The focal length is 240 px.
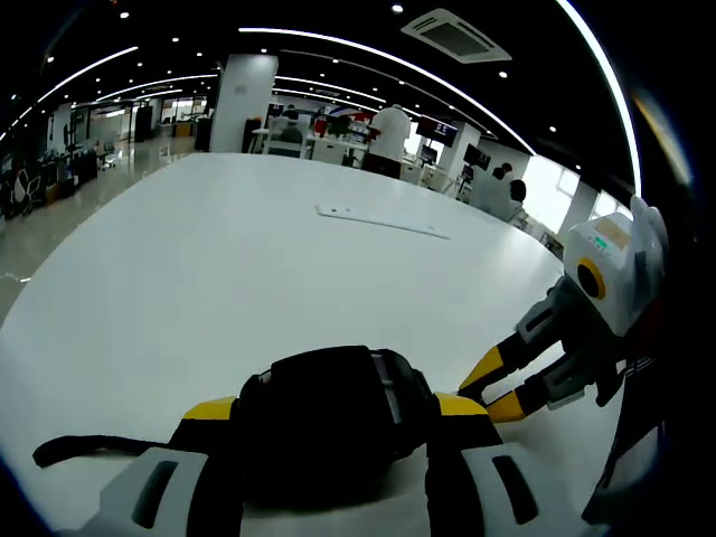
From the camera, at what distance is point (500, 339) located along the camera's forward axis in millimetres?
230

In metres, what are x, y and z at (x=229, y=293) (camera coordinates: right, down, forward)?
(-0.104, 0.009, 0.195)

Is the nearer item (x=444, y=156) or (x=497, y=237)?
(x=497, y=237)

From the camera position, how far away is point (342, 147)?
2742mm

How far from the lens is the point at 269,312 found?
19.1 cm

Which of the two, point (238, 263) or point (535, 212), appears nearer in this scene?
point (238, 263)

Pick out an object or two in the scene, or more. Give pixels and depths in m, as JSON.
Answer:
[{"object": "tape measure case", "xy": [330, 415], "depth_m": 0.066}]

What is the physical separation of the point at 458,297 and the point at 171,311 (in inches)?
12.31

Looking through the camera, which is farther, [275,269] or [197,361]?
[275,269]

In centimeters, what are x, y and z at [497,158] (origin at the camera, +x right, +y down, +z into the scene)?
(416.5, -343.8, 486.4)

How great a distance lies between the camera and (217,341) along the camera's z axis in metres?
0.155

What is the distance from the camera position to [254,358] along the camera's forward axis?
154 millimetres

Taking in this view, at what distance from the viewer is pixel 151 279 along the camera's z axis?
0.590 feet

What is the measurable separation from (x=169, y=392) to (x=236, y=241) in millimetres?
193

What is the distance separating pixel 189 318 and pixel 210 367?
0.170 ft

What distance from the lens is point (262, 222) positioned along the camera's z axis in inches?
12.21

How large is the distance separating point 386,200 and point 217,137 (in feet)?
16.155

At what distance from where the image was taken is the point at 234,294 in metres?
0.196
